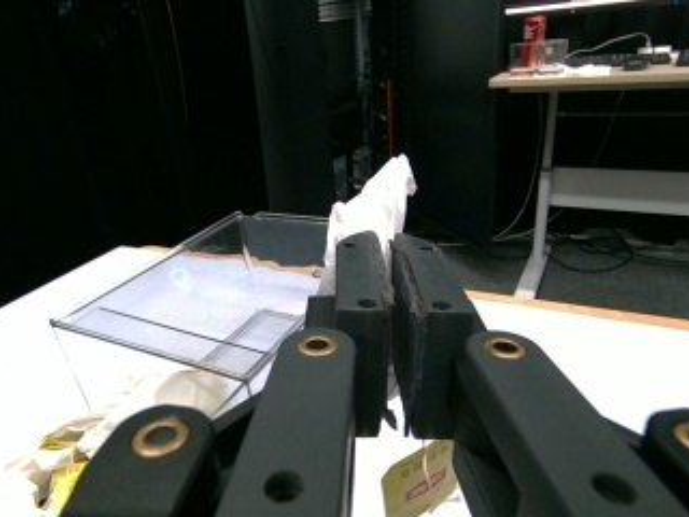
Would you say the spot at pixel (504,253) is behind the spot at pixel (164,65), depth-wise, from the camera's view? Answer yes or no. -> Yes.
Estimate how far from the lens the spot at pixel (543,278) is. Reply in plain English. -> About 1.78 metres from the camera.
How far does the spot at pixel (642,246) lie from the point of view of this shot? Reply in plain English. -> It's about 1.93 metres away.
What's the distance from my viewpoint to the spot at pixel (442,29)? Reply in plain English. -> I'd say 1.60 metres.
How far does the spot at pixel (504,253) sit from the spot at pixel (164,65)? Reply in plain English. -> Somewhere around 1.46 metres.
